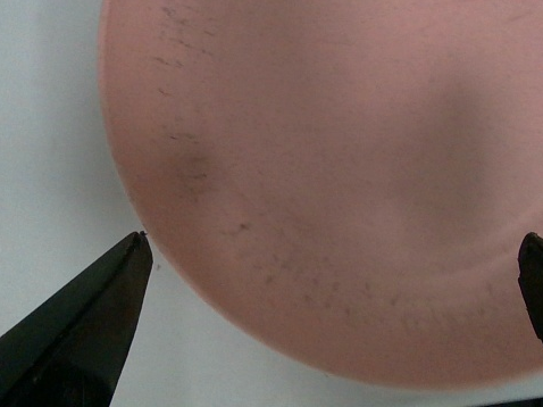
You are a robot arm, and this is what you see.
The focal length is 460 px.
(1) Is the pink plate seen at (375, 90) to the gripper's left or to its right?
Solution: Right for the pink plate seen at (375, 90).
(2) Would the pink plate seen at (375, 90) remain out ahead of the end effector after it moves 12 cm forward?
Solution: No.
